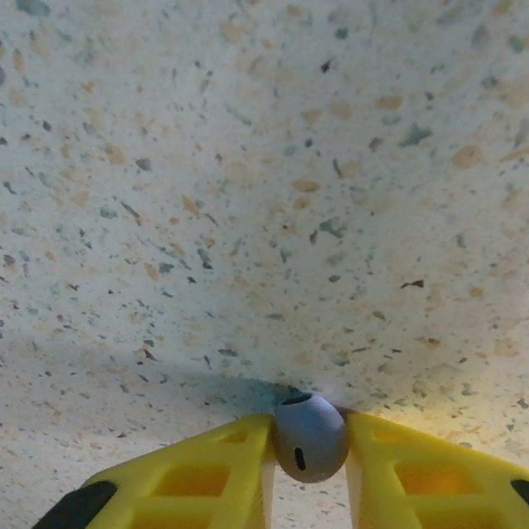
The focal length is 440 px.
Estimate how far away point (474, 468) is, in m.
0.066
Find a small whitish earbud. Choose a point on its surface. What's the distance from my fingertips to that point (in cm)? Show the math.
Where the fingertips would meet: at (310, 435), depth ≈ 9.3 cm
Small whitish earbud: at (310, 442), depth ≈ 8.2 cm
Ahead = object depth − fingertip depth = 8.2 − 9.3 = -1.1 cm
Right of the fingertips ≈ 0.0 cm
Down from the fingertips ≈ -0.3 cm
Total distance = √(ahead² + right² + down²) = √((-1.1)² + 0.0² + (-0.3)²) = 1.1 cm
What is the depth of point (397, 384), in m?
0.081
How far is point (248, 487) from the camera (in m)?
0.062
